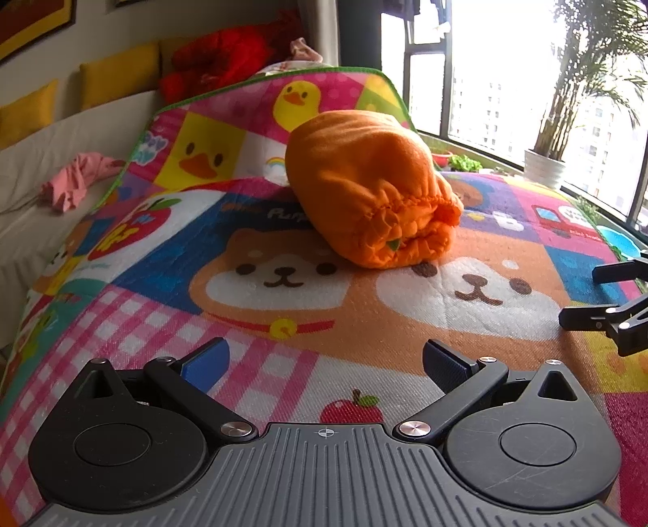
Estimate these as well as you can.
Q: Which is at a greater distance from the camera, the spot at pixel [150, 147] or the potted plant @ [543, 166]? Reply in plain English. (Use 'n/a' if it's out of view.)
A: The potted plant @ [543, 166], by depth.
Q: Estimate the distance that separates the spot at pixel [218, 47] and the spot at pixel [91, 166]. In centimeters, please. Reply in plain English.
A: Somewhere around 59.6 cm.
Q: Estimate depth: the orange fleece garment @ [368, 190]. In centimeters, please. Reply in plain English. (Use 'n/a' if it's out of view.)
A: 20.7 cm or so.
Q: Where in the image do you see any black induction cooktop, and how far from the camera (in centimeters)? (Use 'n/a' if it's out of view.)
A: n/a
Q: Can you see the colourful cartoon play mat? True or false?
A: True
